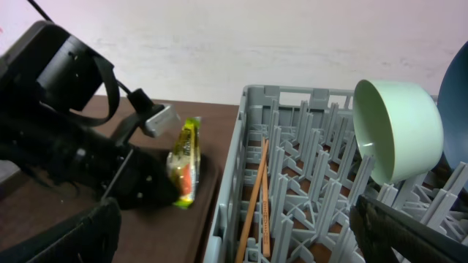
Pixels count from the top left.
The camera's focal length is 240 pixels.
lens-to-blue dish at <452, 101> distance: 11.7 inches.
side shift to align with the blue dish at <452, 101>: Right 10.9 inches.
